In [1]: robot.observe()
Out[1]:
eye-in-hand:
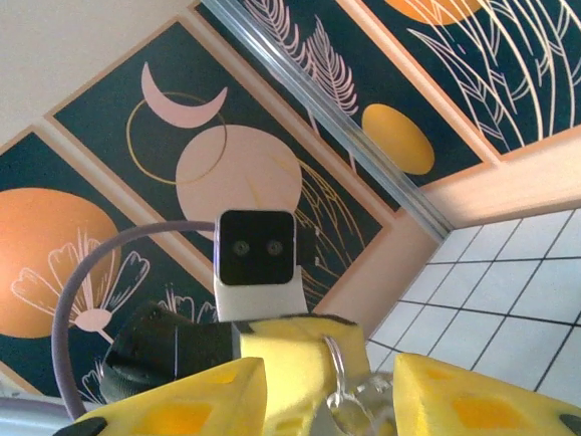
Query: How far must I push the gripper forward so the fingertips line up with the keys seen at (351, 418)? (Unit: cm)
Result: 2.8 cm
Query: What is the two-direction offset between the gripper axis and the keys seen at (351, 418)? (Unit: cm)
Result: right 0.9 cm and down 5.1 cm
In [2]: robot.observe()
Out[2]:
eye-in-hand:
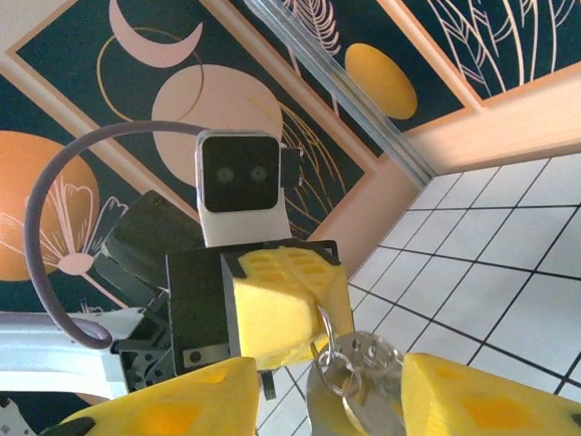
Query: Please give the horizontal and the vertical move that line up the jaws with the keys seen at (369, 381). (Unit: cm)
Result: right 1.3 cm and down 2.5 cm
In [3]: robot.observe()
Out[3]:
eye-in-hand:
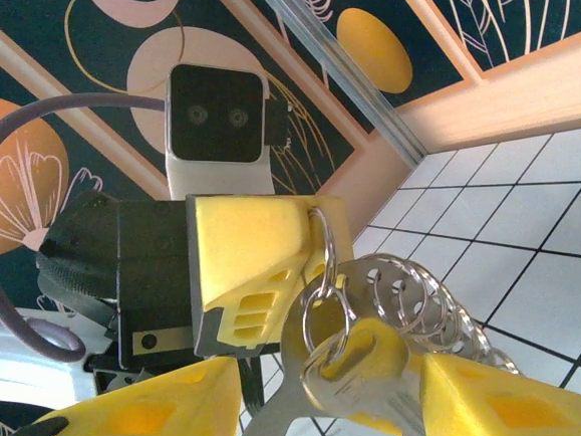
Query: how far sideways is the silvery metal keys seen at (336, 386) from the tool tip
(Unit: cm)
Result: right 0.2 cm
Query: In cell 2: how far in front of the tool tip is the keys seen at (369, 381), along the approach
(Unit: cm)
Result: 2.2 cm
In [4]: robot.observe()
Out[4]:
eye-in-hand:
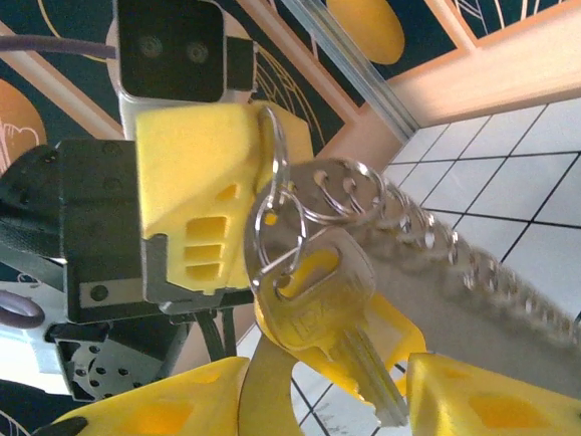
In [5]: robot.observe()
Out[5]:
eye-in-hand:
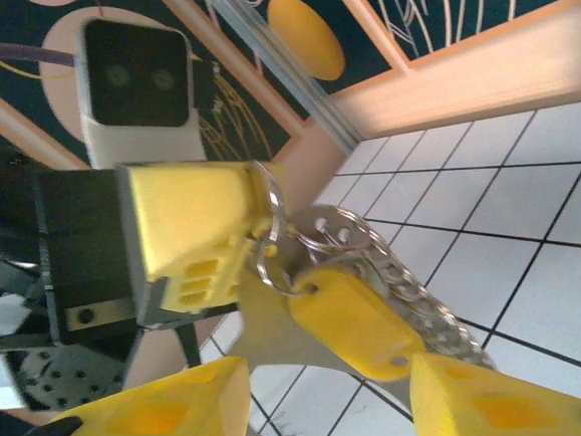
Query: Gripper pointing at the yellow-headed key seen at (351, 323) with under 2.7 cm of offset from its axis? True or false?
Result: true
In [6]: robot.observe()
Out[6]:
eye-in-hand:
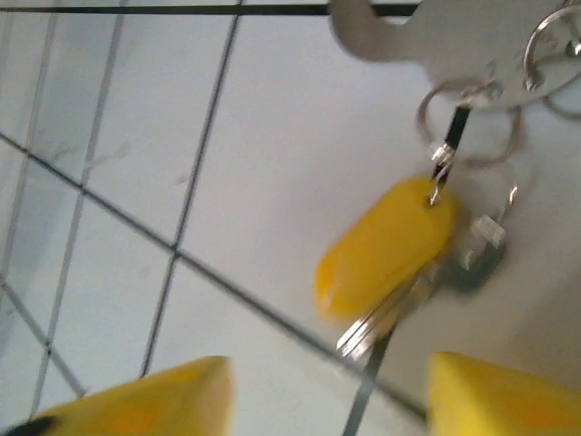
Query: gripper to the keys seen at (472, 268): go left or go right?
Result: right
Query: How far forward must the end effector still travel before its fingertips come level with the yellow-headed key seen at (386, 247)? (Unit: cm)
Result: 1.8 cm
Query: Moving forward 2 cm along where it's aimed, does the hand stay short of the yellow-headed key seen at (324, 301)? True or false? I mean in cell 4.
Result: false
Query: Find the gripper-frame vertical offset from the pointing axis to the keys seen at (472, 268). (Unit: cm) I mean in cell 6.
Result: up 2.2 cm
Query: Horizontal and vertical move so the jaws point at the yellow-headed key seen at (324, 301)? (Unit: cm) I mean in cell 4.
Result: left 0.1 cm and up 1.4 cm
